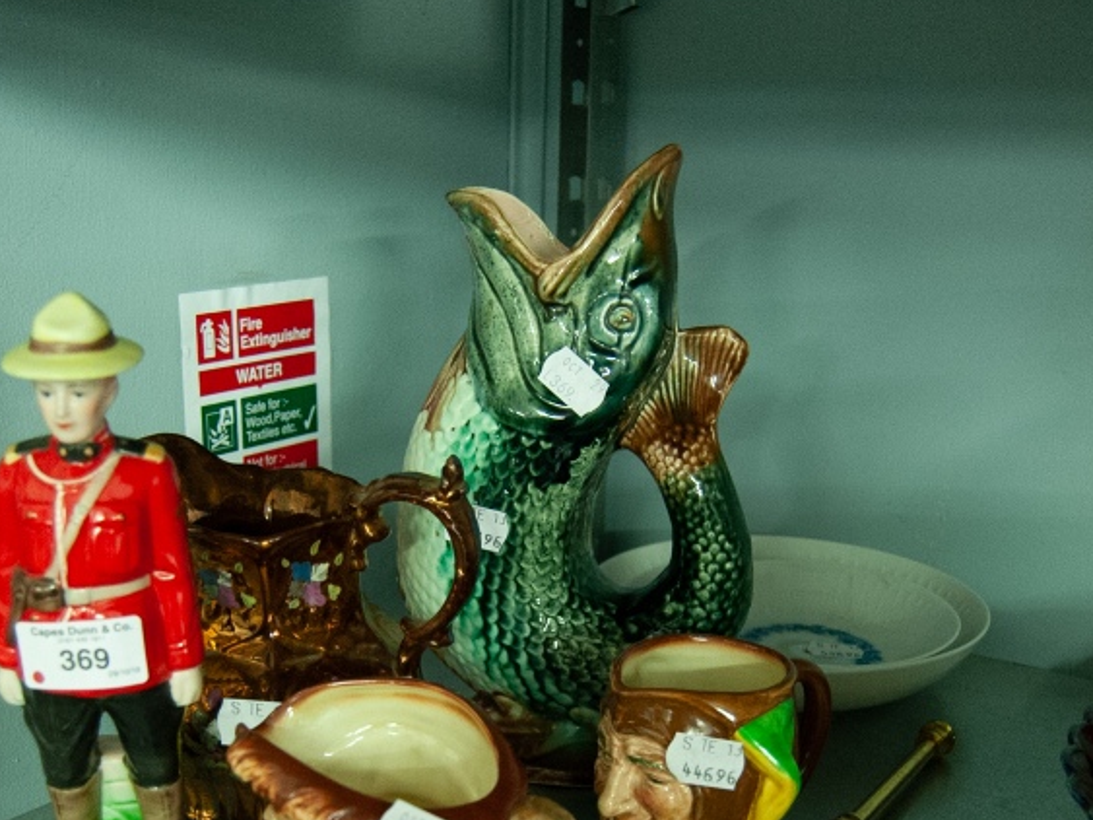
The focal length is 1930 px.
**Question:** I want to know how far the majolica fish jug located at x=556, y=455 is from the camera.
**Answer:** 0.855 m

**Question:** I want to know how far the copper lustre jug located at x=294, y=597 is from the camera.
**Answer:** 0.812 m

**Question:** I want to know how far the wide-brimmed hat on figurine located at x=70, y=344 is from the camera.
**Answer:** 0.670 m

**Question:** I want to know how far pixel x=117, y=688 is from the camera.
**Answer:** 0.712 m

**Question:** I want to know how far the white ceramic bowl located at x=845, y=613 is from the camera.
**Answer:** 1.079 m

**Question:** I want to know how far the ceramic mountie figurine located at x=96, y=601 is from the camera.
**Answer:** 0.698 m

